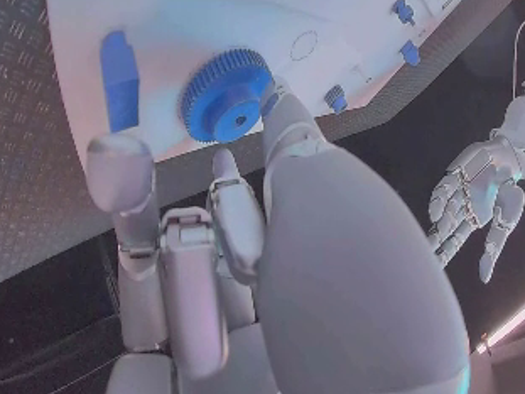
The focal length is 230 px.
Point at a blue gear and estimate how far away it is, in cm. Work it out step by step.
Position in the image: (227, 97)
Endpoints: (189, 134), (263, 60)
Size in pixels = sqrt((263 - 189)**2 + (134 - 60)**2) = 105 px
Real size ~ 5.4 cm
Distance from the camera = focal length * real size / size in pixels = 230 * 5.4 / 105 = 11.8 cm
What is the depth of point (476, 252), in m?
0.834
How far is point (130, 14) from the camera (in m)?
0.062
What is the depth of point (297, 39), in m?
0.139
